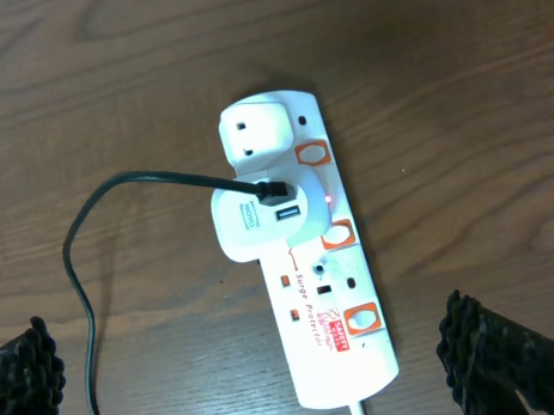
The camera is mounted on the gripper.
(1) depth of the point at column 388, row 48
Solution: It's roughly 0.287 m from the lens.
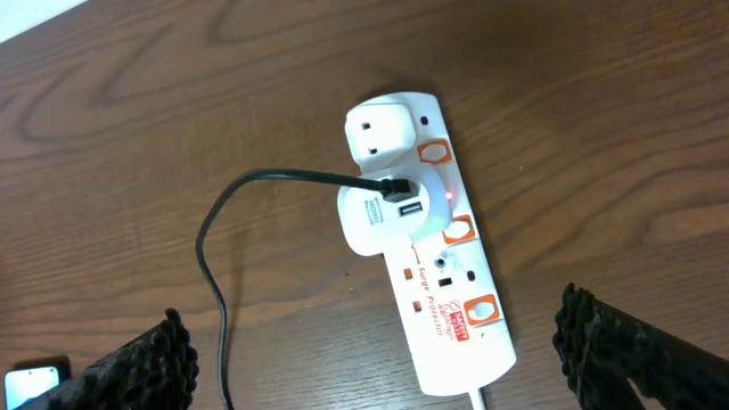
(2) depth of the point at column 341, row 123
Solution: It's roughly 0.303 m from the lens.
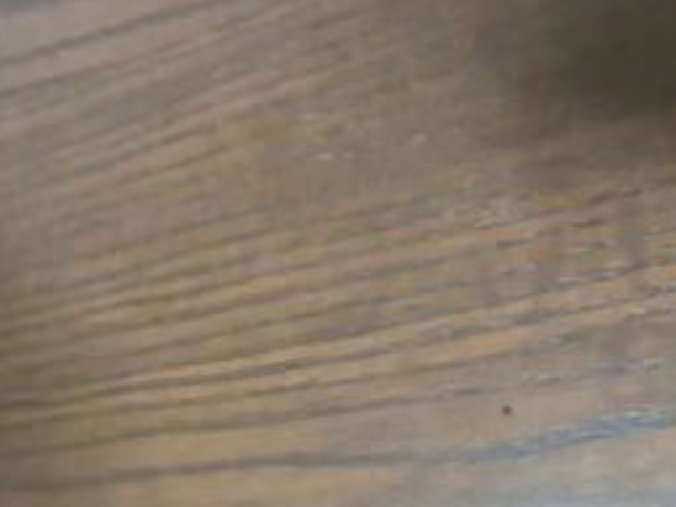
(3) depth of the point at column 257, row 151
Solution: It's roughly 0.258 m from the lens.
